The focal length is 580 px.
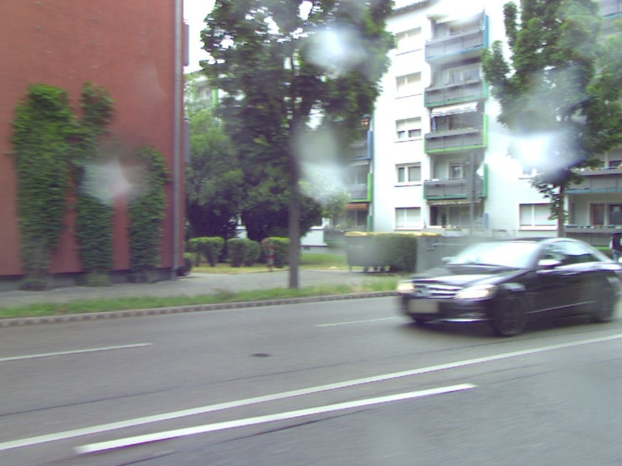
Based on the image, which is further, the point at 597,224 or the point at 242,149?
the point at 597,224

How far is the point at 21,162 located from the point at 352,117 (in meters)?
7.83

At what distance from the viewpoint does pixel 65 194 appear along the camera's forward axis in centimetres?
1344

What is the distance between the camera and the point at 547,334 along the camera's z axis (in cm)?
849

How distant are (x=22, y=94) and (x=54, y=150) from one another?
1.40 meters

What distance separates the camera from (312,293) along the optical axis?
13.4m

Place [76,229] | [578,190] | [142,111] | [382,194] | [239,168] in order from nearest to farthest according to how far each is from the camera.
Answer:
1. [76,229]
2. [142,111]
3. [239,168]
4. [578,190]
5. [382,194]

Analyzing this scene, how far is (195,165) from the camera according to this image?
26.9 metres

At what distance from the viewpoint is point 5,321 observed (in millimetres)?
8907

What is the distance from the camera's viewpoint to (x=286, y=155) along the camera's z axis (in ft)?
46.2

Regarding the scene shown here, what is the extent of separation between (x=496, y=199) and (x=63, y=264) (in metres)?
26.9

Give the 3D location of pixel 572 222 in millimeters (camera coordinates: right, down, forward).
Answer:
(13155, -552, 31512)

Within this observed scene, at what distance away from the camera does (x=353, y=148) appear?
1586 inches

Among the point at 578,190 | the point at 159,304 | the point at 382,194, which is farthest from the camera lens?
the point at 382,194

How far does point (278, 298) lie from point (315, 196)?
49.2 feet

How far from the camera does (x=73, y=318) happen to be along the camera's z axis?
965 cm

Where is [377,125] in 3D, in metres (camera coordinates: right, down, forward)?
(4.30, -6.89, 39.54)

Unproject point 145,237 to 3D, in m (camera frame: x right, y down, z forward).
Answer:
(-4.38, 0.13, 14.90)

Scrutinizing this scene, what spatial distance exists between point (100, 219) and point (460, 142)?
86.0ft

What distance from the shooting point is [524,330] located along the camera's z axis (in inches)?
349

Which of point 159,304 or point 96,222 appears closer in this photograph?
point 159,304

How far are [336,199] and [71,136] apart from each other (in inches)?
614

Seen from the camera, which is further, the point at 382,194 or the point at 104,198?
the point at 382,194
